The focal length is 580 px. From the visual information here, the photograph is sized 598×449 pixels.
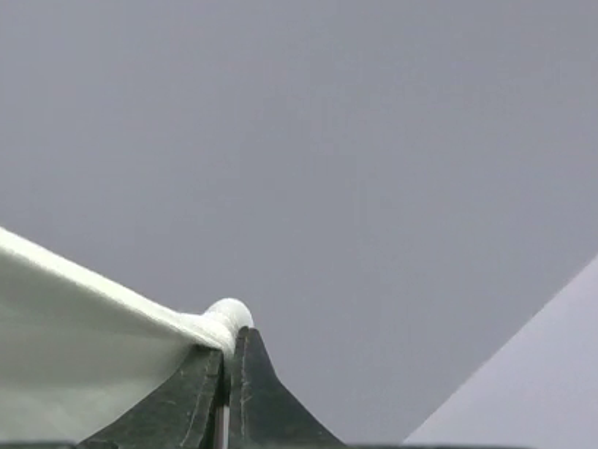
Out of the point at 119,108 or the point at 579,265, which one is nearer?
the point at 119,108

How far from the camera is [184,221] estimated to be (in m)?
0.541

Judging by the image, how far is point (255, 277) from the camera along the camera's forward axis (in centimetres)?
56.4

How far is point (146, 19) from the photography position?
1.563ft

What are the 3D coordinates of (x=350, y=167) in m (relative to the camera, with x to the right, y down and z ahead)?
(0.045, -0.050, 0.529)

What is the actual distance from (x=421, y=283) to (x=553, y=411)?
16.0 centimetres

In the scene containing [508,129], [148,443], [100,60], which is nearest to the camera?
[148,443]

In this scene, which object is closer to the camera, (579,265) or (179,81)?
(179,81)

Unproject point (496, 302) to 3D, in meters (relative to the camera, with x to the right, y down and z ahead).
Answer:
(0.194, 0.077, 0.581)

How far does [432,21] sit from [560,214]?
0.212 m

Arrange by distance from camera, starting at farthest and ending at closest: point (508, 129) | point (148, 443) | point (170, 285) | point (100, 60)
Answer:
1. point (170, 285)
2. point (508, 129)
3. point (100, 60)
4. point (148, 443)

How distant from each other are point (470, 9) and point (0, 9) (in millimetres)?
382

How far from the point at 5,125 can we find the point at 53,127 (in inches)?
1.70

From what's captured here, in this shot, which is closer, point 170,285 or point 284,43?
point 284,43

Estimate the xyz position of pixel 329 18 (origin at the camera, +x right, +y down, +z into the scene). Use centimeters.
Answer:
(2.4, -16.7, 48.5)

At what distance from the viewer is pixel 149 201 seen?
0.531 meters

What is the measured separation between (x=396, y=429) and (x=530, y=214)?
27.6 cm

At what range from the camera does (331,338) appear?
592mm

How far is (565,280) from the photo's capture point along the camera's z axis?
0.573 metres

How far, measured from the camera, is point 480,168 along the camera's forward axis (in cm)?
53.1

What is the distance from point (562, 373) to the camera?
50.2 centimetres

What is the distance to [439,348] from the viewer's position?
601 mm

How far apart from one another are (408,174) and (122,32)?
276 millimetres
